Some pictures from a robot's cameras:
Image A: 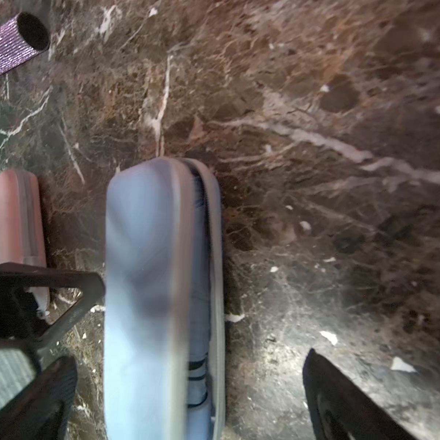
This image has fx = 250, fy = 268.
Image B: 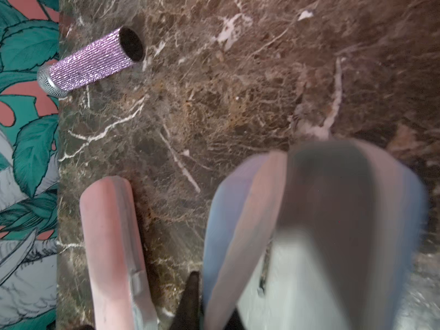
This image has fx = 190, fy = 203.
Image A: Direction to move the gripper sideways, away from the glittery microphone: right.
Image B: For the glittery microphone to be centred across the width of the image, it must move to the right.
